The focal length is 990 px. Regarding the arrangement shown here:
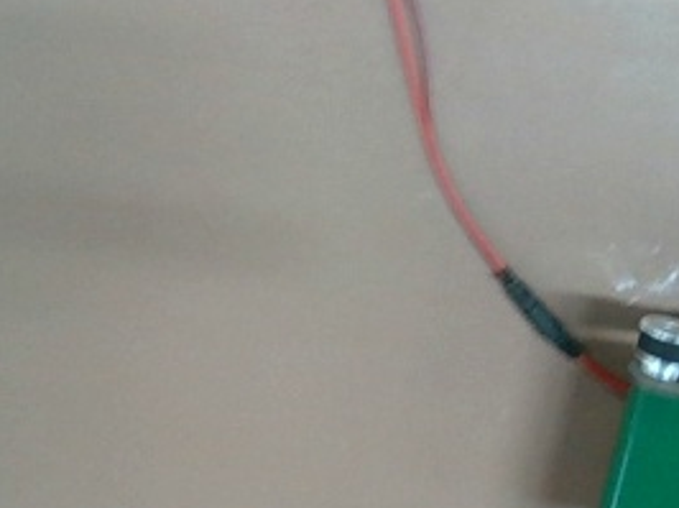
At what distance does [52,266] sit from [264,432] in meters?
0.14

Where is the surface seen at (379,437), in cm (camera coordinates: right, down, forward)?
(2.1, 9.6, 52.8)

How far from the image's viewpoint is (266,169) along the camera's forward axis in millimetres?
486

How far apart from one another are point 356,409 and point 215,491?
89mm

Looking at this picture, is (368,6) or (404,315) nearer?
(368,6)

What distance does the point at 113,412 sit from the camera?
524 mm

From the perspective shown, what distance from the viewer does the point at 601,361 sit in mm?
514

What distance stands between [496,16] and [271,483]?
0.27m

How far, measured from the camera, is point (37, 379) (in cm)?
51.8

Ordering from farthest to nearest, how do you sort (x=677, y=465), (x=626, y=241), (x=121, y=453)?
(x=121, y=453), (x=626, y=241), (x=677, y=465)

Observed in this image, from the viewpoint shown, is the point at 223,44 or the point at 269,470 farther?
the point at 269,470

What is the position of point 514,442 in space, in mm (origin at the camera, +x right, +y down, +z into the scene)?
(92, 99, 529)

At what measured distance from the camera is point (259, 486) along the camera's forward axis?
1.760ft

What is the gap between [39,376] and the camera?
518mm

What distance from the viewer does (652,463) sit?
0.46 meters

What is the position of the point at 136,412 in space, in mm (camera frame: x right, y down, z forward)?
(-107, 82, 524)

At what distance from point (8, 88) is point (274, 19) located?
0.13 m

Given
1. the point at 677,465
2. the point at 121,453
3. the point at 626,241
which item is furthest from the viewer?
the point at 121,453

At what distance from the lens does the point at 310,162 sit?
1.588 feet

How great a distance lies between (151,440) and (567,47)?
11.52 inches

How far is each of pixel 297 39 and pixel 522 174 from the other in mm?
128

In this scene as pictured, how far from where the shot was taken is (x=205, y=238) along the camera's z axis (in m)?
0.50

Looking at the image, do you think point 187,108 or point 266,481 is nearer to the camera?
point 187,108
